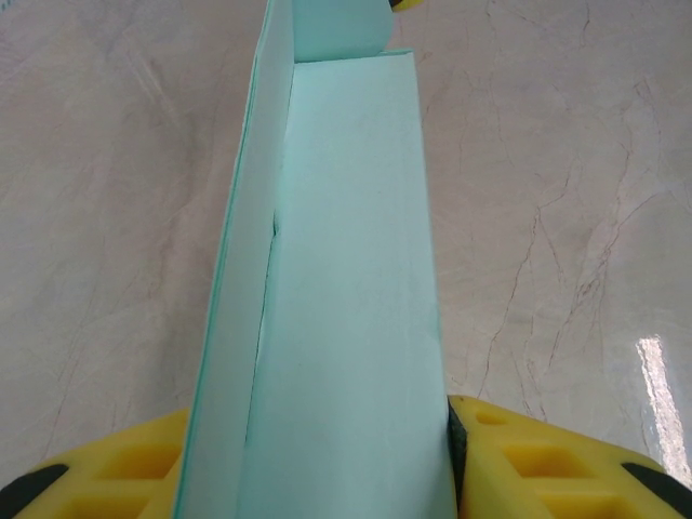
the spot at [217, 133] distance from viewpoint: 29.5 centimetres
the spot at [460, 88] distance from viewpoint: 27.8 centimetres
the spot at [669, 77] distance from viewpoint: 25.2 centimetres
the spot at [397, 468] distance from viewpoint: 7.3 centimetres
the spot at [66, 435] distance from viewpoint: 19.6 centimetres
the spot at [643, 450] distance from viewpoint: 15.5 centimetres
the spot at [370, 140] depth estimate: 11.4 centimetres
